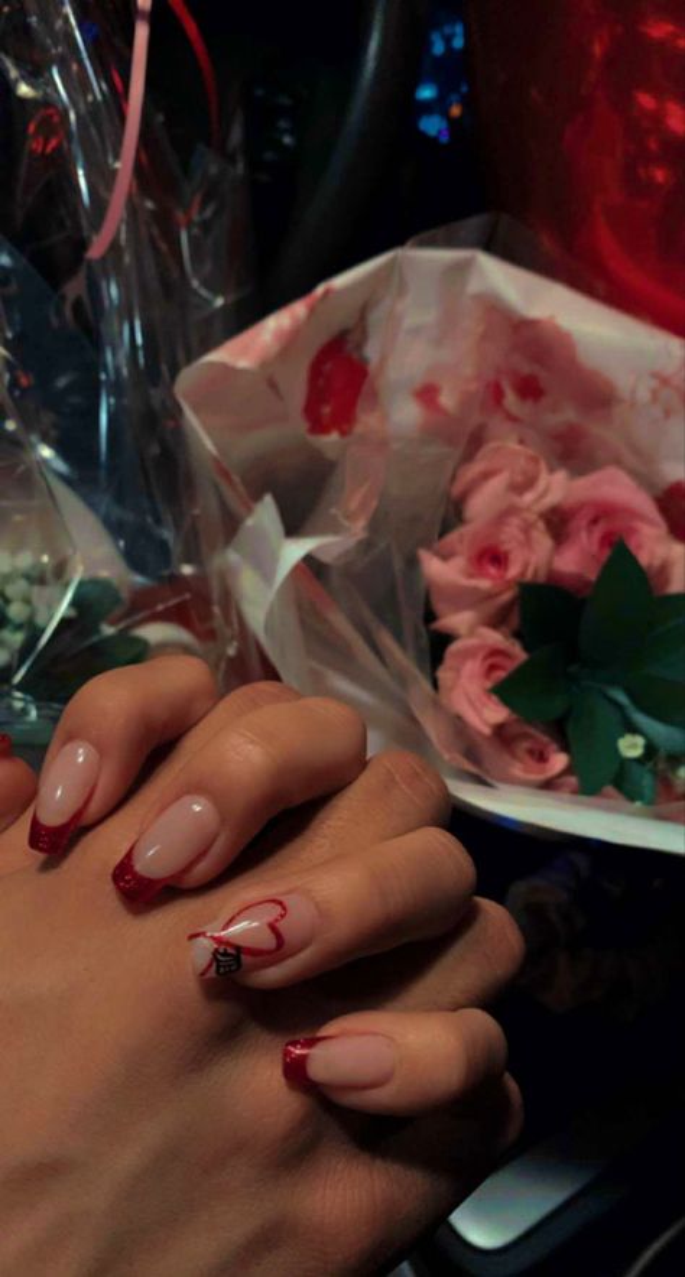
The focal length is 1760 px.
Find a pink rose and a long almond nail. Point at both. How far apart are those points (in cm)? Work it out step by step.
Pink rose: at (484, 569), depth ≈ 43.7 cm
Long almond nail: at (255, 936), depth ≈ 32.1 cm
Offset in the image plane ≈ 8.8 cm
Depth offset = 43.7 - 32.1 = 11.6 cm
Total distance = √(offset in the image plane² + depth offset²) = √(8.8² + 11.6²) = 14.6 cm
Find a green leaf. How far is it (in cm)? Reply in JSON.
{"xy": [616, 610], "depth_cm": 42.5}
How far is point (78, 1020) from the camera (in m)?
0.333
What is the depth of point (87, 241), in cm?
43.2
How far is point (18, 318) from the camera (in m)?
0.427
